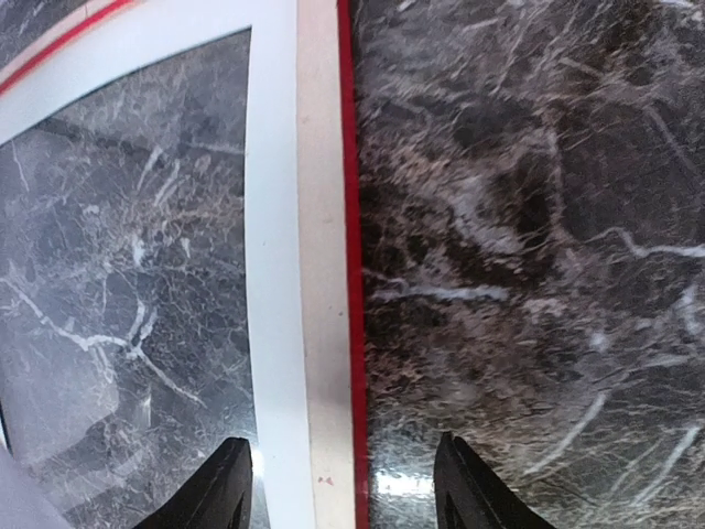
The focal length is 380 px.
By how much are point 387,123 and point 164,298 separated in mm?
120

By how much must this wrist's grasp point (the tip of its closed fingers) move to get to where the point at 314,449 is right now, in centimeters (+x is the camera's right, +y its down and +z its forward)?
(-1.0, 1.0, 2.4)

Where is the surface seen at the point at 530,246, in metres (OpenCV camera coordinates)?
(0.064, -0.007, 0.118)

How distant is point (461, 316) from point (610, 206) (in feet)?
0.224

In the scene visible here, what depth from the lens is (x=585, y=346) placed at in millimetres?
112

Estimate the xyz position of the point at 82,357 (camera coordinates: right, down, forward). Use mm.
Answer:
(-148, 52, 175)

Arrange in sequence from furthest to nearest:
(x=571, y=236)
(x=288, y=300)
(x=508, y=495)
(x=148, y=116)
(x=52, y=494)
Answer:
(x=52, y=494), (x=148, y=116), (x=288, y=300), (x=571, y=236), (x=508, y=495)

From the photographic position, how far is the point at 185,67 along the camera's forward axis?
158 millimetres

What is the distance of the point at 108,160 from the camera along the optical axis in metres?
0.170

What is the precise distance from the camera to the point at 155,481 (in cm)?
16.1

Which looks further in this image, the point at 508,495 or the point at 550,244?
the point at 550,244

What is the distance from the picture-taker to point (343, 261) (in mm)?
114

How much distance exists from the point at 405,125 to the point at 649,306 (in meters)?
0.113

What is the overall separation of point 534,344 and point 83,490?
0.911ft

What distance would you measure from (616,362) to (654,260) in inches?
1.55

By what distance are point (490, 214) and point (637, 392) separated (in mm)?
89

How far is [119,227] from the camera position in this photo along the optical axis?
0.544 feet

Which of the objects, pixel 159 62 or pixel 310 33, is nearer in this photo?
pixel 310 33

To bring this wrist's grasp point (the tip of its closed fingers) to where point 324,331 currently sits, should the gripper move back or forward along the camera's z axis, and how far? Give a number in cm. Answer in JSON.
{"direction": "forward", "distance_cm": 2.2}

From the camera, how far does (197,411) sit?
0.152m

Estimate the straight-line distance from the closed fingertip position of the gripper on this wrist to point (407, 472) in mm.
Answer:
49

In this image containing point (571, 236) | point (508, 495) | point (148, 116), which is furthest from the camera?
point (148, 116)

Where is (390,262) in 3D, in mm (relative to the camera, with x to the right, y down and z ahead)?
(17, -1, 131)

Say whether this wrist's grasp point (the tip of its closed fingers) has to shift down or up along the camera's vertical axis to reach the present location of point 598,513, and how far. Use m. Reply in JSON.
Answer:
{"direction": "down", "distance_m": 0.048}

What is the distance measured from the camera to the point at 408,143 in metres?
0.129

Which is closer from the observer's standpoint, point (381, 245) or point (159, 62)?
point (381, 245)

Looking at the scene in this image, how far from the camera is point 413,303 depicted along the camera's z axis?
0.421 feet
